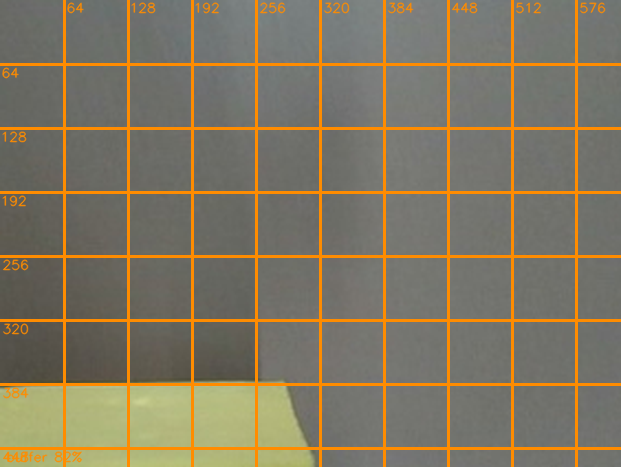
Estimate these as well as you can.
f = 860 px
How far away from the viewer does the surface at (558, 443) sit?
22 cm.
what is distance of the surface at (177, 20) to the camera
20 cm.
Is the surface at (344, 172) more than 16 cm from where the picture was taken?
Yep.
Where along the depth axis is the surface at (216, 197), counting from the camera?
21 cm.
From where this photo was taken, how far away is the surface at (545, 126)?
22 cm.
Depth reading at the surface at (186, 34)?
20 cm.
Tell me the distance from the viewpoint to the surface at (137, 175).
20 cm.
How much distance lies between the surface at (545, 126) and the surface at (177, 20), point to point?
9 cm.
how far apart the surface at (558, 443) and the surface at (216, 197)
10 cm.
